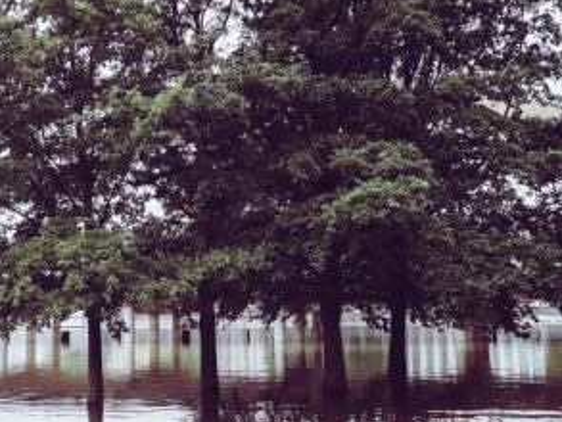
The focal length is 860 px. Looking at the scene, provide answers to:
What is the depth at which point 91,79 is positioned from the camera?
57.7ft

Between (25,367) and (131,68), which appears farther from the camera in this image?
(25,367)

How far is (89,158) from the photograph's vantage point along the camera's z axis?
17630 millimetres

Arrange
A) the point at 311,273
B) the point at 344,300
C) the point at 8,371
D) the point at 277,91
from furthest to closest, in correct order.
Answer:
the point at 8,371 → the point at 344,300 → the point at 311,273 → the point at 277,91

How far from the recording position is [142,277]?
15.8 metres

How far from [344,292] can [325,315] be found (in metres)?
3.68

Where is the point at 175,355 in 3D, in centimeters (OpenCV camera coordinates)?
(-630, 862, 5128)

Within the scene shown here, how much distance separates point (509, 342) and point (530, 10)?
134 feet

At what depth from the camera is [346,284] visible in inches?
955

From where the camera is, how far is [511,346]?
189ft

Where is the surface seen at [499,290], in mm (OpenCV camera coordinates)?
(4994, 1818, 20414)

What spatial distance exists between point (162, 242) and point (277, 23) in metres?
6.06

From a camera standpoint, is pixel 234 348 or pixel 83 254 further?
pixel 234 348

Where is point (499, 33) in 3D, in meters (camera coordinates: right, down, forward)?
(5.95, -4.86, 24.06)

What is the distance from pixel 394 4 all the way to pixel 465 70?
477 centimetres

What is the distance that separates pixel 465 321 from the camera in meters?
22.0

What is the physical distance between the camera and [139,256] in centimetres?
1620

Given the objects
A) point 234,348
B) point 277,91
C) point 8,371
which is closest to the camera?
point 277,91

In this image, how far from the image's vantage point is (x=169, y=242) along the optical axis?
18.0 meters

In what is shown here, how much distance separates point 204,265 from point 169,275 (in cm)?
72

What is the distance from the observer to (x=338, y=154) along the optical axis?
18.1 metres

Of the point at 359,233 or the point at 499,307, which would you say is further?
the point at 499,307

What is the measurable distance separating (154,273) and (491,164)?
9.50 meters
